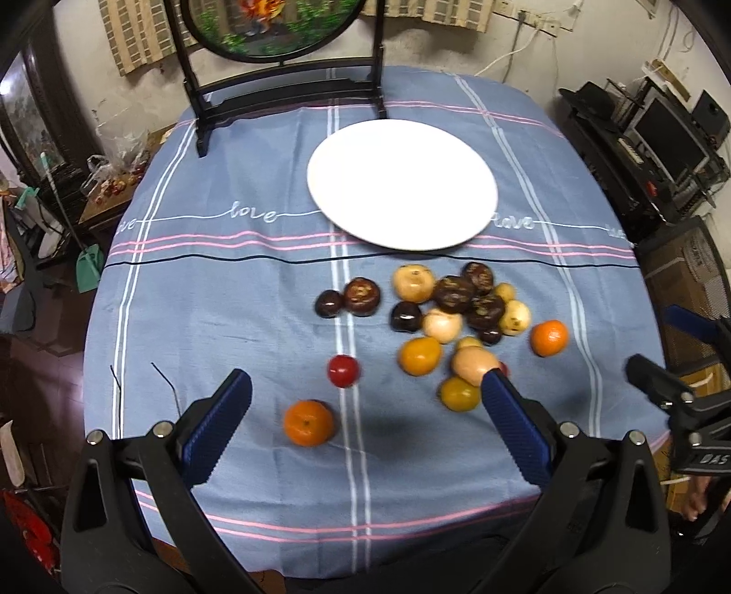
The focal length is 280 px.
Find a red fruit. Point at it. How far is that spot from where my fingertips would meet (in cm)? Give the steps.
Where the fingertips would meet: pixel (364, 363), depth ≈ 13.1 cm
Red fruit: pixel (343, 371), depth ≈ 25.6 cm
Ahead = object depth - fingertip depth = 25.6 - 13.1 = 12.5 cm
Right of the fingertips ≈ -2.0 cm
Down from the fingertips ≈ 4.2 cm
Total distance = √(ahead² + right² + down²) = √(12.5² + (-2.0)² + 4.2²) = 13.3 cm
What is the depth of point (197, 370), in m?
0.262
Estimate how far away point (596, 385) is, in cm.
25.8
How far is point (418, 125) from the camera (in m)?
0.397
